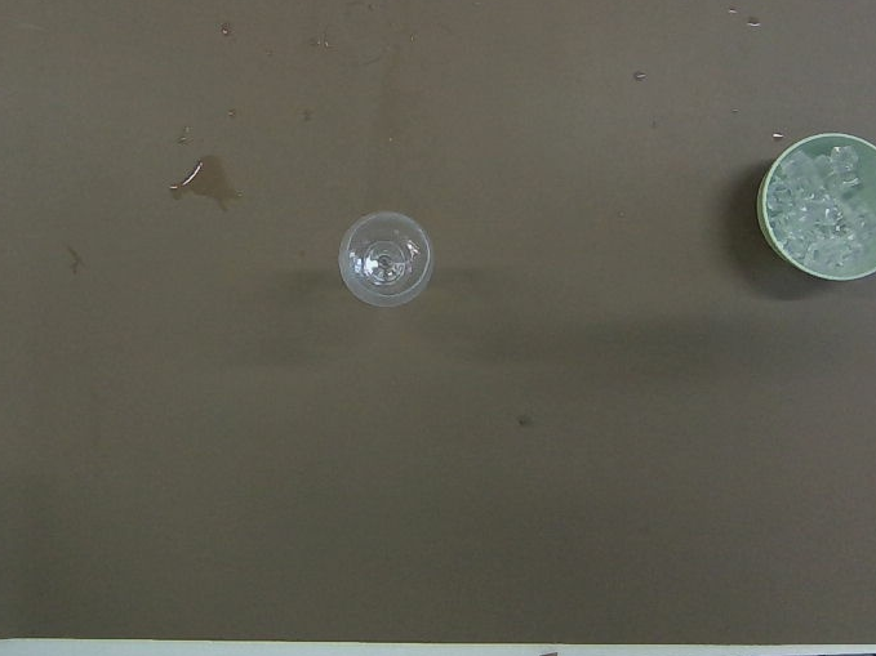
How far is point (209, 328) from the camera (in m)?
0.841
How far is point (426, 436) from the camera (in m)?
0.833
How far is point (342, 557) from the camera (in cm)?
81.8
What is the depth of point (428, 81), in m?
0.874
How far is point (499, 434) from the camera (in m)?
0.838
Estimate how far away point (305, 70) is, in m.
0.875
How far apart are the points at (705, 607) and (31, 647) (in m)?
0.621
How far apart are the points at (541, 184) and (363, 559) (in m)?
0.390
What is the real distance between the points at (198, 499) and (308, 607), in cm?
14.2
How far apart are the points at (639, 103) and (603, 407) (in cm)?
29.8
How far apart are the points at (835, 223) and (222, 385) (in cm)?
60.0
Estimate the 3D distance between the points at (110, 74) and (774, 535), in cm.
76.9
